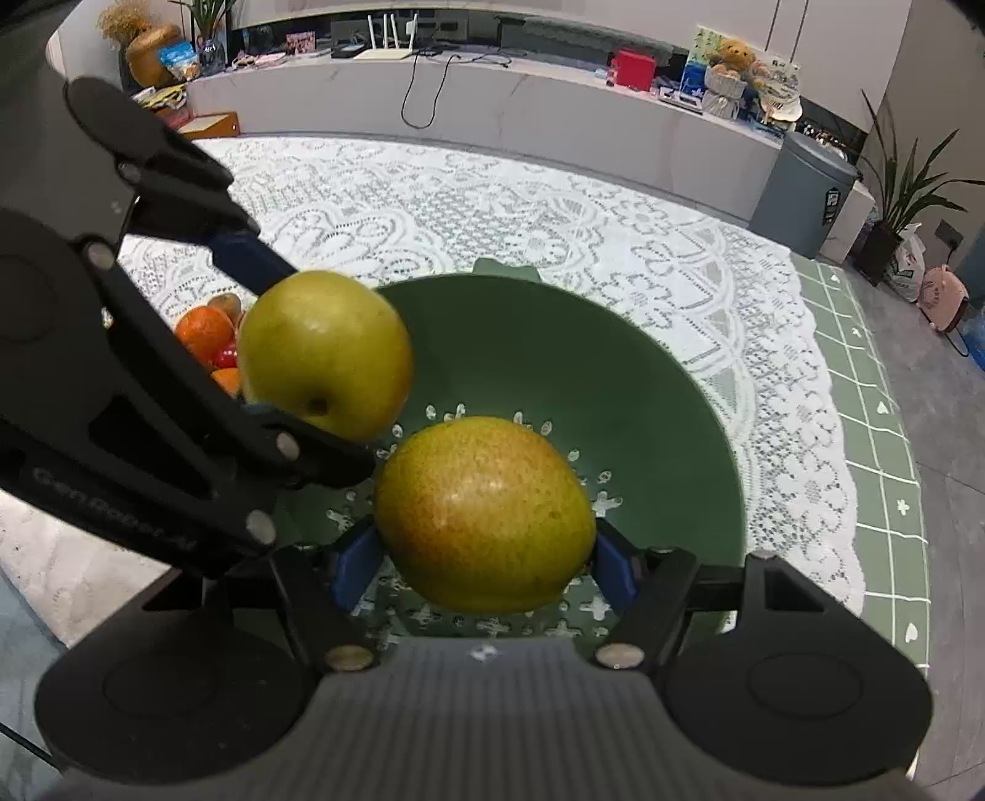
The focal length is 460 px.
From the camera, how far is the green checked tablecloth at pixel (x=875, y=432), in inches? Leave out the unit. 11.0
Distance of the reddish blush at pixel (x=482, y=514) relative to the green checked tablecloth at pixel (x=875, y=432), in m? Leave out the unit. 0.364
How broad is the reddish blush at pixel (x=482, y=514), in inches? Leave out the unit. 2.1
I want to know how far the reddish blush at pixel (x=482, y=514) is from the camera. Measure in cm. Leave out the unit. 10.6
